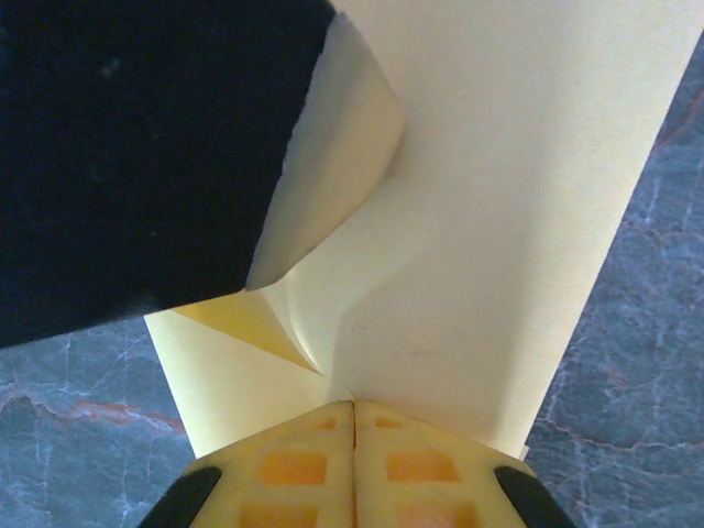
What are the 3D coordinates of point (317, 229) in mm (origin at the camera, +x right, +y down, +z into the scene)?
(-6, -5, 64)

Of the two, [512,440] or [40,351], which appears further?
[40,351]

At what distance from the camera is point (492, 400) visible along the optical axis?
0.086 metres

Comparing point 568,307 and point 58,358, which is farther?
point 58,358

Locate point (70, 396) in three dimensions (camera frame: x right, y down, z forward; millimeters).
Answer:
(-78, 37, 117)

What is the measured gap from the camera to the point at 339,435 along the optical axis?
0.074m

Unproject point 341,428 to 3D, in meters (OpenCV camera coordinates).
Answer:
(-0.003, 0.030, 0.076)

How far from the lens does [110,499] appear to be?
0.376 ft

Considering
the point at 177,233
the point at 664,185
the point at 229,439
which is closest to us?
the point at 177,233

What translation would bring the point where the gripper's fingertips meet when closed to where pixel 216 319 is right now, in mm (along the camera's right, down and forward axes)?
(-34, -21, 9)

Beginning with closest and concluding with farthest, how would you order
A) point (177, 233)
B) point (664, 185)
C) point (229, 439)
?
point (177, 233), point (664, 185), point (229, 439)

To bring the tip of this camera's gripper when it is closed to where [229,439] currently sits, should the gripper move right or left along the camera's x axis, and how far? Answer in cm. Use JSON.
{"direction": "left", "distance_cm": 3.1}

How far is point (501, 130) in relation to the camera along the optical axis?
0.084m

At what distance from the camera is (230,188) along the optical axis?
5.0 cm

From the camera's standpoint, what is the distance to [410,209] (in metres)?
0.089

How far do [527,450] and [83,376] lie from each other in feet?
0.369

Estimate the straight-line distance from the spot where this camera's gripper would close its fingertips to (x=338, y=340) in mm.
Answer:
18

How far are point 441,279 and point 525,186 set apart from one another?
0.024m

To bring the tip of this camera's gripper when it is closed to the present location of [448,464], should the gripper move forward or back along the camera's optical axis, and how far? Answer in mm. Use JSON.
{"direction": "back", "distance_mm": 28}

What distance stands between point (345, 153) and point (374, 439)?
47mm

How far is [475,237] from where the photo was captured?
86mm

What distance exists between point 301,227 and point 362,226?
34 mm

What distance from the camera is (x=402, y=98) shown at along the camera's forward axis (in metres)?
0.089

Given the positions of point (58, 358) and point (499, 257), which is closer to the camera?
point (499, 257)

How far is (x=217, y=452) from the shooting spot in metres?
0.069

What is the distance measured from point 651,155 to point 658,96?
0.011 m

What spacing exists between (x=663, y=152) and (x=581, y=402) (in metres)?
0.049
